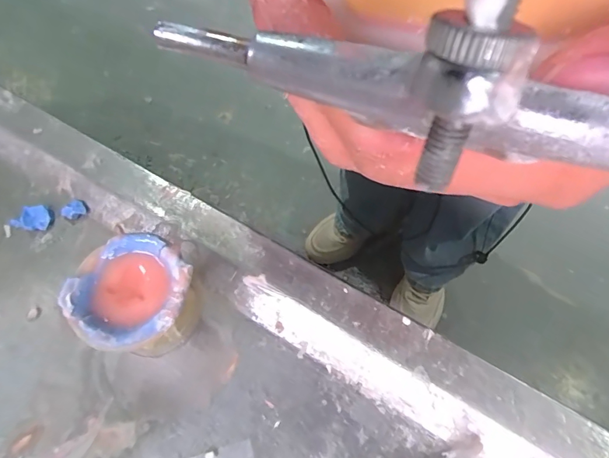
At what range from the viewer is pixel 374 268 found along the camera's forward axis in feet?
3.275

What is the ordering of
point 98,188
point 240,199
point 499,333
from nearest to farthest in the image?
point 98,188 < point 499,333 < point 240,199

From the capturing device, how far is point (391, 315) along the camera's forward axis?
0.181 meters

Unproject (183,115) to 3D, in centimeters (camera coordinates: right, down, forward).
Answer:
(-34.4, -32.1, 119.7)

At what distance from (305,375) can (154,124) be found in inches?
44.52

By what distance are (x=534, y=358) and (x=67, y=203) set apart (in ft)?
3.247

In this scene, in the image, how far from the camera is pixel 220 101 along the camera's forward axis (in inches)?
47.79

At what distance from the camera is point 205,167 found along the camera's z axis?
111.9 centimetres

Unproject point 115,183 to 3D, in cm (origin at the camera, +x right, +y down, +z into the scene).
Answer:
(-9.6, -2.3, 21.3)

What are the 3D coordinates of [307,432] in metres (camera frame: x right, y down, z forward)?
(0.001, 0.081, 0.169)

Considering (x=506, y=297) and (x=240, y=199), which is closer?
(x=506, y=297)

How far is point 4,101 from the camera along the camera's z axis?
0.786 feet

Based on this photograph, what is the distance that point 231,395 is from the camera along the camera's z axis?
6.91 inches

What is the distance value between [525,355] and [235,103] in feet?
3.187

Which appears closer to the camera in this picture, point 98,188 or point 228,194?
point 98,188

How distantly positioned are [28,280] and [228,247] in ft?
0.320

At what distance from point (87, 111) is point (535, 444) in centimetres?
133.3

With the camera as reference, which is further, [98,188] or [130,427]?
[98,188]

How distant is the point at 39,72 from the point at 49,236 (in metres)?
1.390

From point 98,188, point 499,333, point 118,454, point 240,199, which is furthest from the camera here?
point 240,199

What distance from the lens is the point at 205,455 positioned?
16.6 centimetres

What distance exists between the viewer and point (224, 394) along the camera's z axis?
17.6 centimetres

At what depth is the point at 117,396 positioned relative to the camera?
0.581 ft
